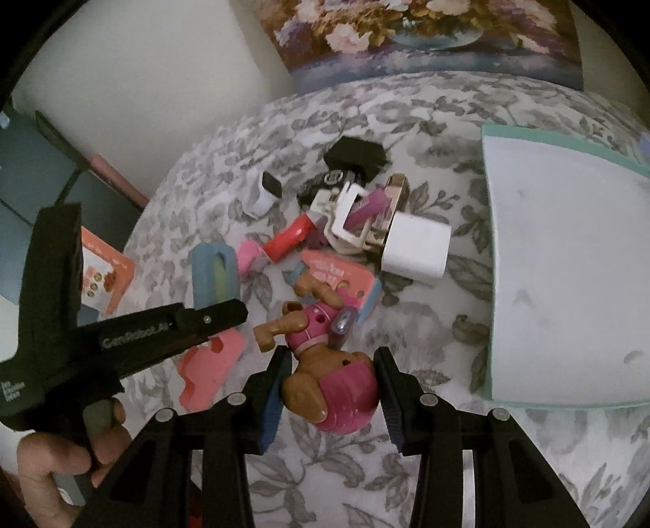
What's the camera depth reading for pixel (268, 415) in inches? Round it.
about 3 inches
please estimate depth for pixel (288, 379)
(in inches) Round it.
about 4 inches
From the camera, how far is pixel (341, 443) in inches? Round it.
about 6 inches
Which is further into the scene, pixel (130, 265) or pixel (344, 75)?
pixel (130, 265)
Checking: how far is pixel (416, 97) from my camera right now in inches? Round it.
about 10 inches
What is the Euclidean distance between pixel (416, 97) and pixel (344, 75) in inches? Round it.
about 8 inches
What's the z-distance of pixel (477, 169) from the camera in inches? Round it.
about 7 inches
